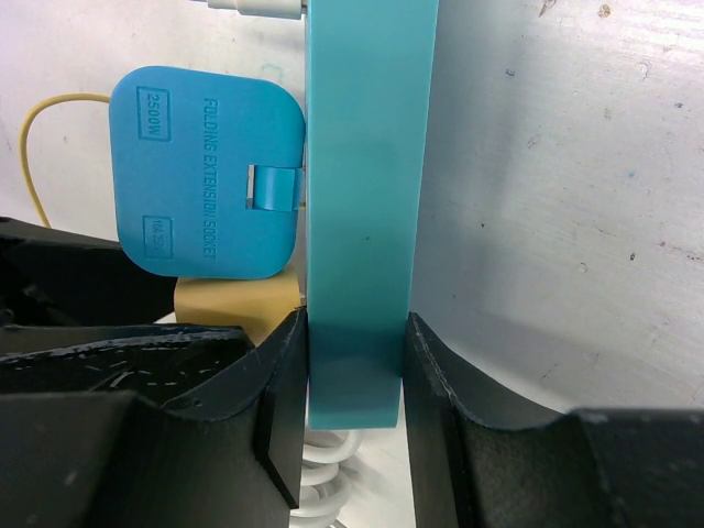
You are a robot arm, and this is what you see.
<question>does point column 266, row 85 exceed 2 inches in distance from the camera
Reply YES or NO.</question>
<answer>YES</answer>
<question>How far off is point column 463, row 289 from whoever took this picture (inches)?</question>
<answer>It's roughly 6 inches from the lens.</answer>
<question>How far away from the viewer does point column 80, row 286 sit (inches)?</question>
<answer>6 inches.</answer>
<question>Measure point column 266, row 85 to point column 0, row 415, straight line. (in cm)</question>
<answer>About 11 centimeters.</answer>
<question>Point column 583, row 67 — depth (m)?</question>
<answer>Roughly 0.12 meters.</answer>
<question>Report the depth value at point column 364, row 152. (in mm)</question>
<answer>115 millimeters from the camera.</answer>
